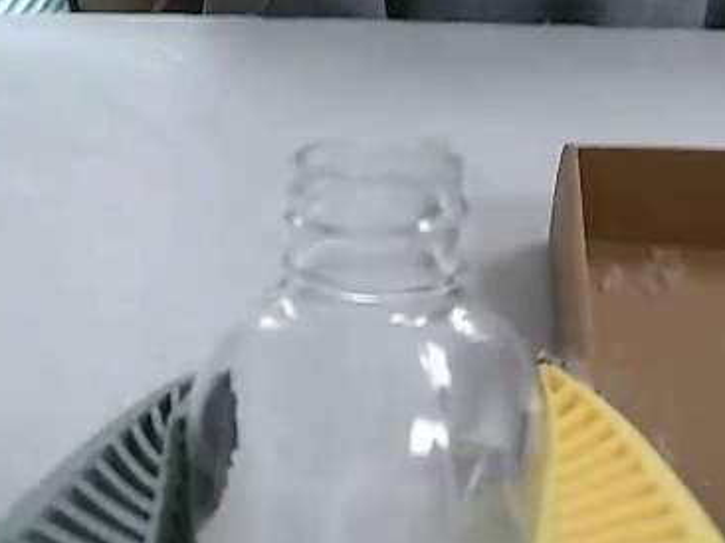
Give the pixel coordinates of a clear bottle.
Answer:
(375,300)

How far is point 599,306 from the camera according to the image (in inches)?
13.43

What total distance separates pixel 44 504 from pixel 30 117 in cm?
38.8

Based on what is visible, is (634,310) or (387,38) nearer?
(634,310)

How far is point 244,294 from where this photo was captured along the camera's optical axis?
360 millimetres

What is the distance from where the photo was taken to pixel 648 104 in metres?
0.431

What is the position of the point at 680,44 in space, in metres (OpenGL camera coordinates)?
(0.164, 0.117, -0.461)

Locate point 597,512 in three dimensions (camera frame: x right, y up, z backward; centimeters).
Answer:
(2.5, -2.6, -10.0)

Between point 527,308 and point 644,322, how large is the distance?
4.5 centimetres

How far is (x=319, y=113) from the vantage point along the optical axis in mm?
437

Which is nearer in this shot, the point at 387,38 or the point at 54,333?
the point at 54,333

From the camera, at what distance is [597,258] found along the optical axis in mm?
356

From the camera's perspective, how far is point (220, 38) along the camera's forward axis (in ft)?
1.584

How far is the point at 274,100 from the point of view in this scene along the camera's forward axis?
446mm

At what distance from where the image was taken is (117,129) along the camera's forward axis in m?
0.436

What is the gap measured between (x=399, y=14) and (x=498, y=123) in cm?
14.8

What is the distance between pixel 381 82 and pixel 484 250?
12.1cm
